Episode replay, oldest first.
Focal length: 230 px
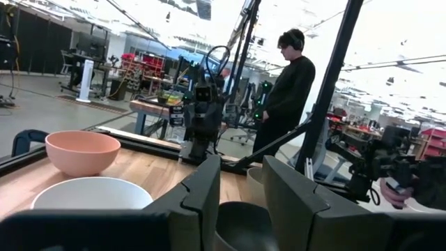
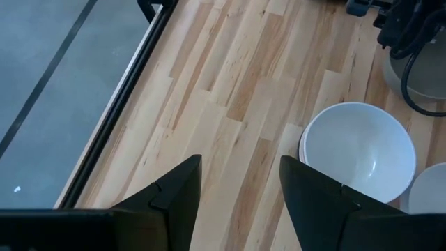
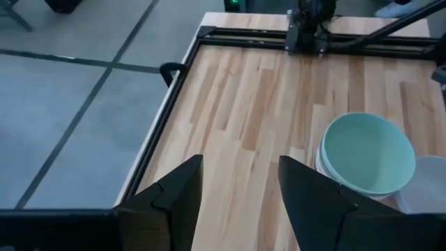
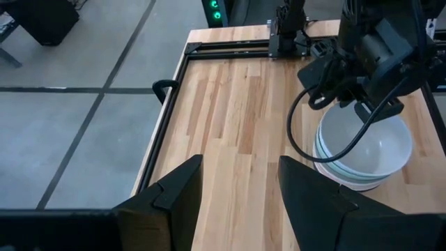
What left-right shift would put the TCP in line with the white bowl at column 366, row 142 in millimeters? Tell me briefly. It comes to 275 millimetres to the right.
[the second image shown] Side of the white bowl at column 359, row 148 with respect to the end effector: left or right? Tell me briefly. Should be right.
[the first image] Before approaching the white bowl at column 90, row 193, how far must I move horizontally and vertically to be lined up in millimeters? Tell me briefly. Just 231 millimetres to the left and 174 millimetres down.
